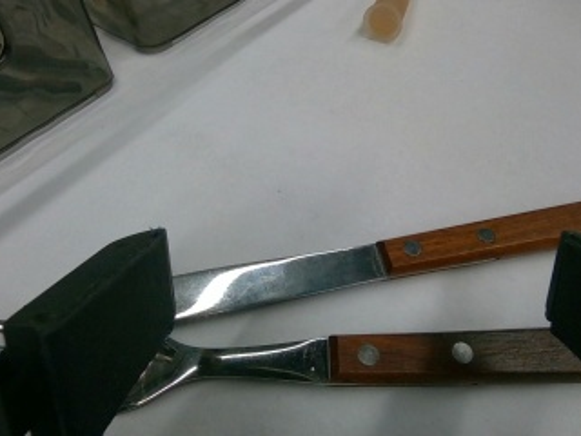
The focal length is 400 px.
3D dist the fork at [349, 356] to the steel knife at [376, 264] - 3.4 cm.
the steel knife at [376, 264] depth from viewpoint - 12.8 cm.
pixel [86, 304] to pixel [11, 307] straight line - 8.4 cm.
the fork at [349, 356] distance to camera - 10.7 cm.
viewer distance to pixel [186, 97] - 18.4 cm.
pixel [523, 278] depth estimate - 13.0 cm.
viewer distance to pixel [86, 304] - 6.3 cm.
